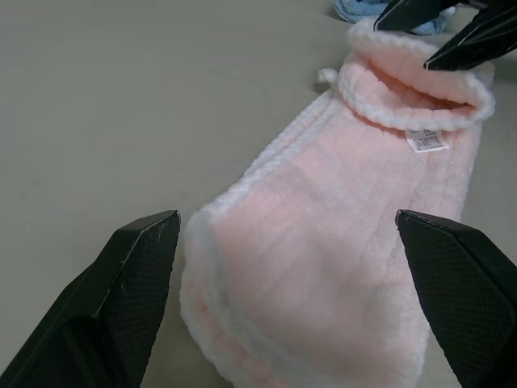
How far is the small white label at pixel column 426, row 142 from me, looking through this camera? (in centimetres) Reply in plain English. I'd estimate 21.7 cm.
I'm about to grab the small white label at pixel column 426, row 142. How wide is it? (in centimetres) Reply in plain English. 2.5 cm or so.
